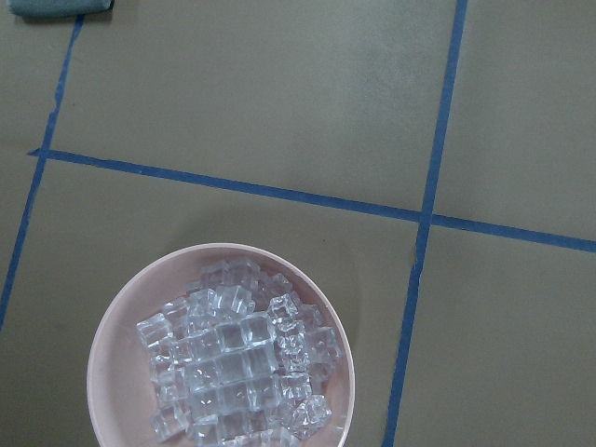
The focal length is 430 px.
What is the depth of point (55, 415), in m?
0.425
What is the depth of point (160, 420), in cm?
36.3
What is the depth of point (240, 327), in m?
0.350
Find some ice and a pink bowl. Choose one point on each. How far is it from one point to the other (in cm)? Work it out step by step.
Ice: pixel (170, 421), depth ≈ 36.5 cm
Pink bowl: pixel (121, 396), depth ≈ 35.3 cm
Difference across the image ≈ 4.5 cm
Depth difference = 36.5 - 35.3 = 1.2 cm
Straight-line distance = √(difference across the image² + depth difference²) = √(4.5² + 1.2²) = 4.7 cm
